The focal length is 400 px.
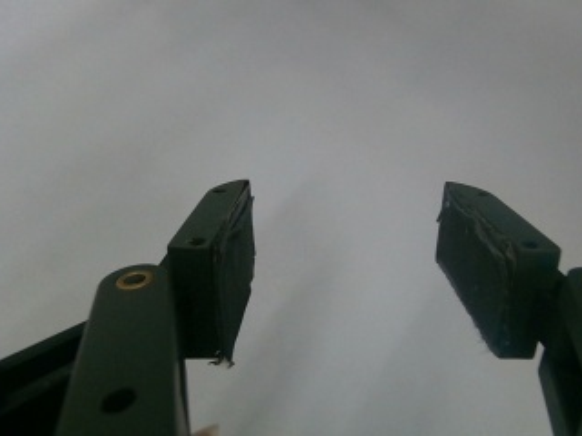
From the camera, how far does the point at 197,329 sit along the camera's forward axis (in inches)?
3.20

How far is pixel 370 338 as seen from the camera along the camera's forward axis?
0.536 ft

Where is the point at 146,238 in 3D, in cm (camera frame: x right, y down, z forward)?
(-6.0, 0.9, 17.0)

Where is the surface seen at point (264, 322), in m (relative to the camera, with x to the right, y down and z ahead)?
(-0.010, 0.042, 0.161)

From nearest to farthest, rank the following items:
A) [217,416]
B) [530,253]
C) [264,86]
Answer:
[530,253], [217,416], [264,86]

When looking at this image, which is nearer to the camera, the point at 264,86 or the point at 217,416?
the point at 217,416

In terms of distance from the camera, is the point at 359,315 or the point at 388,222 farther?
the point at 388,222

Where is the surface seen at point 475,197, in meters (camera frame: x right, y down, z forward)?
(0.046, -0.005, 0.094)

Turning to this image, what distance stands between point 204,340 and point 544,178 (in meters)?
0.211

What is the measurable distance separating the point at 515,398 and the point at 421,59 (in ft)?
0.628

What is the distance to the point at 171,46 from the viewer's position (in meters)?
0.214

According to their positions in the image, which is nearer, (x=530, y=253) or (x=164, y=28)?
(x=530, y=253)

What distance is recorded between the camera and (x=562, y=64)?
0.253 m

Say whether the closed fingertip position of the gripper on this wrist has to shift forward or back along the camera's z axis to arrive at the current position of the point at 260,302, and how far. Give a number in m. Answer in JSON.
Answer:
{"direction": "forward", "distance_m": 0.057}

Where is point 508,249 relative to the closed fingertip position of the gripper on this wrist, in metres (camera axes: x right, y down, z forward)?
(0.031, 0.011, -0.030)

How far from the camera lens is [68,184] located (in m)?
0.175

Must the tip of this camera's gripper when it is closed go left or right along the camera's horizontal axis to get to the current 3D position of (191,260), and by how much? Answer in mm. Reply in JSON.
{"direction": "left", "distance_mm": 32}

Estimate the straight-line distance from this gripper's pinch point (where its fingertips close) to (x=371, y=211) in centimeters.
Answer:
8.5

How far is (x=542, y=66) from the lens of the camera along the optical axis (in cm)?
24.9

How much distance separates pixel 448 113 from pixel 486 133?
0.081ft

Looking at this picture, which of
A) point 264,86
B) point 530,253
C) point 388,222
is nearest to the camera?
point 530,253

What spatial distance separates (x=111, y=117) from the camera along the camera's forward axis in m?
0.192

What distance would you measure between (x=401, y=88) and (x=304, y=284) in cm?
13.1

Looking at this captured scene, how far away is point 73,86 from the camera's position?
0.643 feet

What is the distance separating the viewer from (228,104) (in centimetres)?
20.3

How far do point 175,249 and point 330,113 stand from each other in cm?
15.1
